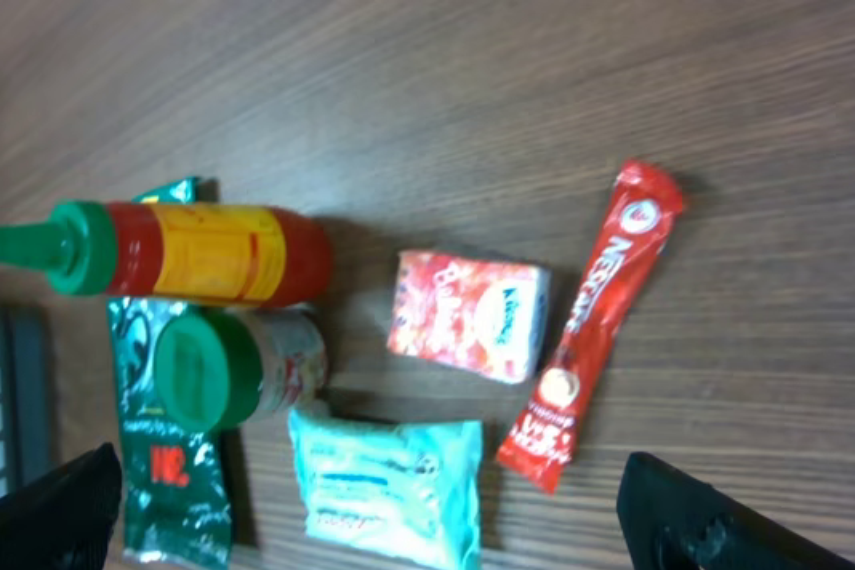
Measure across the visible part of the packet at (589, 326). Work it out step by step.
True span ≈ 15.2 cm
Opposite edges: (523, 475), (660, 169)
Span in the image = sqrt((660 - 523)^2 + (475 - 169)^2) = 335 px
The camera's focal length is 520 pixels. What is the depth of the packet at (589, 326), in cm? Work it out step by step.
Distance from the camera = focal length * true span / span in the image = 520 * 15.2 / 335 = 23.6 cm
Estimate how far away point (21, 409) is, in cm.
52.0
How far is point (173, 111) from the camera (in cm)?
42.1
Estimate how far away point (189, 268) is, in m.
0.243
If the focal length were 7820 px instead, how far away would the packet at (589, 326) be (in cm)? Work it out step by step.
Distance from the camera = focal length * true span / span in the image = 7820 * 15.2 / 335 = 354.8 cm
